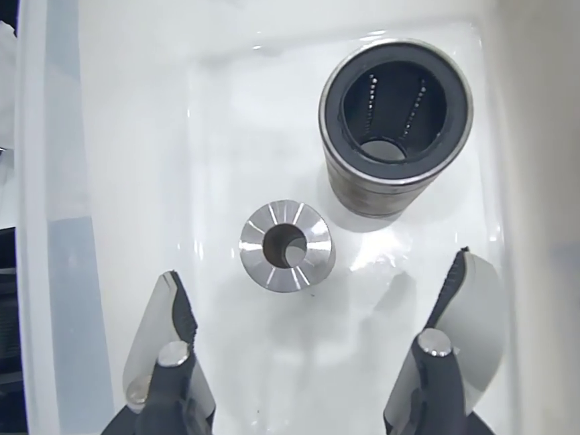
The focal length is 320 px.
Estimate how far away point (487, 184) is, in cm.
16.8
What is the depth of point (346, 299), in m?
0.177
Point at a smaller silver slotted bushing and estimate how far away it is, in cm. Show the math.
Position in the image: (286, 242)
Endpoints: (269, 203), (301, 289)
Size in pixels = sqrt((301 - 269)^2 + (289 - 203)^2) = 92 px
Real size: about 3.7 cm
Distance from the camera = focal length * real size / size in pixels = 320 * 3.7 / 92 = 12.9 cm
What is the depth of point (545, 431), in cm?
14.4
